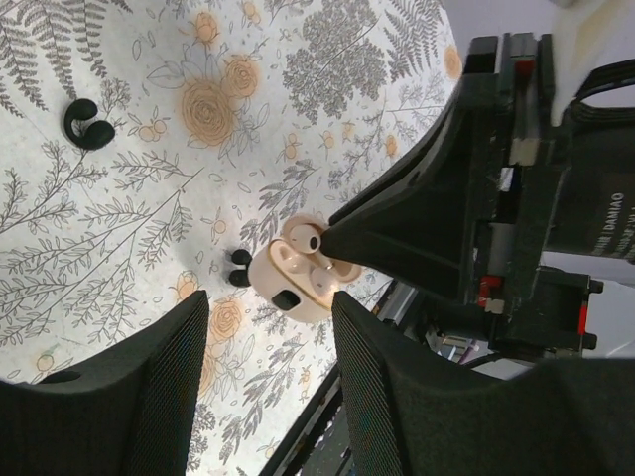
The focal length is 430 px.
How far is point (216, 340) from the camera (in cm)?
29.3
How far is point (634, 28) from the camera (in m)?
0.47
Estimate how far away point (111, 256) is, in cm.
24.5
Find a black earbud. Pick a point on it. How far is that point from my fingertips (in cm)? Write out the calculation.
Where the fingertips would meet: pixel (271, 296), depth ≈ 14.9 cm
Black earbud: pixel (98, 134), depth ≈ 22.8 cm
Ahead = object depth − fingertip depth = 22.8 − 14.9 = 7.9 cm
Right of the fingertips ≈ -9.4 cm
Down from the fingertips ≈ -7.7 cm
Total distance = √(ahead² + right² + down²) = √(7.9² + (-9.4)² + (-7.7)²) = 14.5 cm
